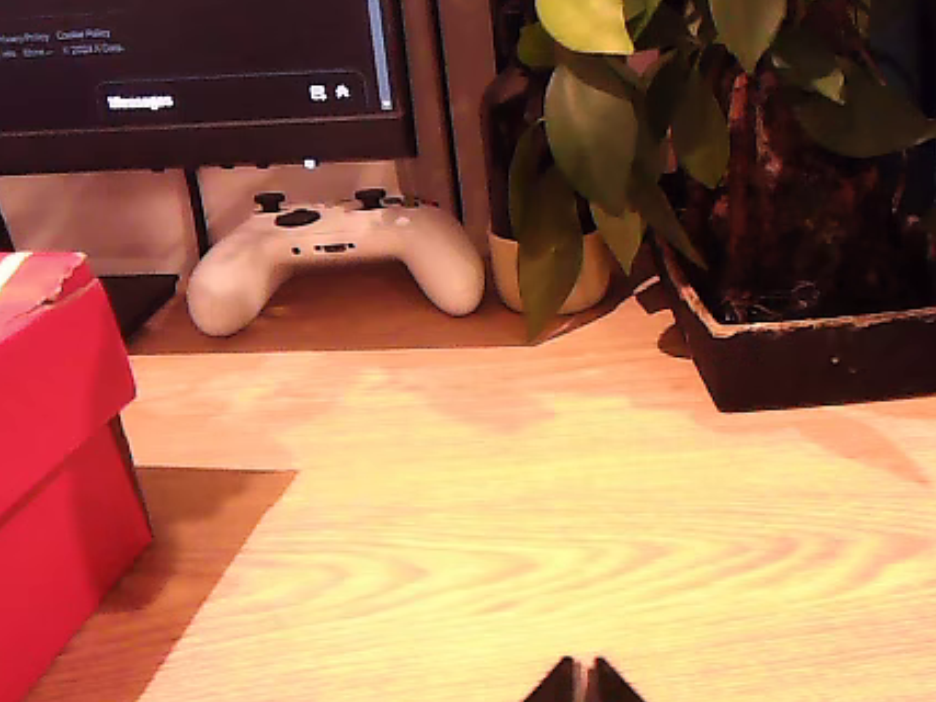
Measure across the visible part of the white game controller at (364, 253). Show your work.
Actual size ≈ 14.9 cm
Edges: (195, 268), (472, 245)
Size in pixels = √((472 - 195)² + (268 - 245)²) = 278 px
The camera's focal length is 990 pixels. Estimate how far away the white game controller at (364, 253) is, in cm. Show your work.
Distance from the camera = focal length · actual size / size in pixels = 990 · 14.9 / 278 = 53.1 cm
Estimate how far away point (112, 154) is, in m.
0.428
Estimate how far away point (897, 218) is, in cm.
49.1
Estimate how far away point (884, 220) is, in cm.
48.6
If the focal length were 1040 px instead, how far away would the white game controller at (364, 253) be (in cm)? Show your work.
Distance from the camera = focal length · actual size / size in pixels = 1040 · 14.9 / 278 = 55.7 cm
